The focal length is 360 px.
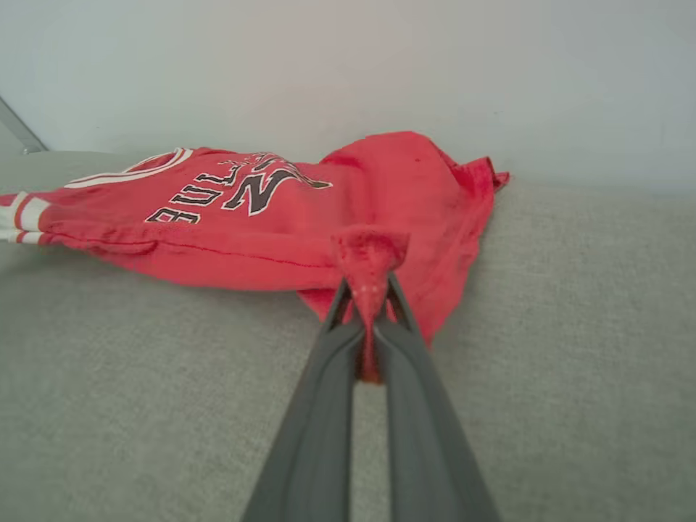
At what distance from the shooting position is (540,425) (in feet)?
0.551

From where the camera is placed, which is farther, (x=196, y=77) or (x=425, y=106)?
(x=196, y=77)

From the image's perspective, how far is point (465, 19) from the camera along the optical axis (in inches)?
13.17

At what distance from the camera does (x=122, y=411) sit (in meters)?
0.207

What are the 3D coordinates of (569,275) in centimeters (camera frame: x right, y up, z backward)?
(14.9, -1.0, -23.1)

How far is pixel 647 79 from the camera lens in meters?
0.314

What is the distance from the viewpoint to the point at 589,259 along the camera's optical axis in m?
0.240

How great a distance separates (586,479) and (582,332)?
80mm

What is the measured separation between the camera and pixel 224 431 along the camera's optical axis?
0.189 m

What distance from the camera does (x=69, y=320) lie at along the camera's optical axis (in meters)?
0.264

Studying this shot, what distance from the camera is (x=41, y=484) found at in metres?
0.186

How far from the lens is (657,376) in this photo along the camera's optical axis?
0.575ft

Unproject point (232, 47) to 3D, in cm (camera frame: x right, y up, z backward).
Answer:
(-14.4, 26.6, -44.2)

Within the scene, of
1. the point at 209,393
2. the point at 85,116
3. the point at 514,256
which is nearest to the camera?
the point at 209,393

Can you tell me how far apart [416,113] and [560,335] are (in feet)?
1.033

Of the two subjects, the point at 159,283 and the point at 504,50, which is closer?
the point at 159,283

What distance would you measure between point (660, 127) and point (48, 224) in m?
0.551

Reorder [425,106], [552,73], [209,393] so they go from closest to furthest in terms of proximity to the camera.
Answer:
[209,393] < [552,73] < [425,106]

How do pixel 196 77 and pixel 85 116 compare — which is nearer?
pixel 196 77

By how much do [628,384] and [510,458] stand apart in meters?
0.077

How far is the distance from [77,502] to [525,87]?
47.8cm

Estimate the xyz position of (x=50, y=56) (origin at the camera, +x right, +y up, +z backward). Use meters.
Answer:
(-0.481, 0.330, -0.568)

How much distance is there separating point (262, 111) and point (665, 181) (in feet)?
1.656
